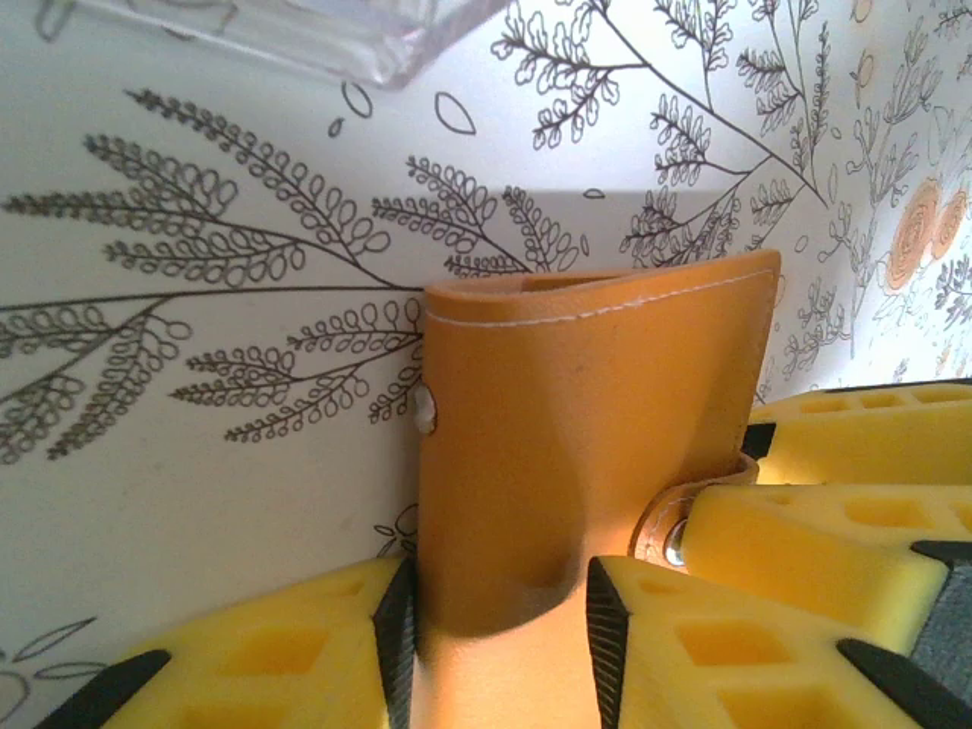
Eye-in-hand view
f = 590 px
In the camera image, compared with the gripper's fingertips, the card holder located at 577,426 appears higher.
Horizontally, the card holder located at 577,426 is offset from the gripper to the right.
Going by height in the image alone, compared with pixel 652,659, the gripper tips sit higher.
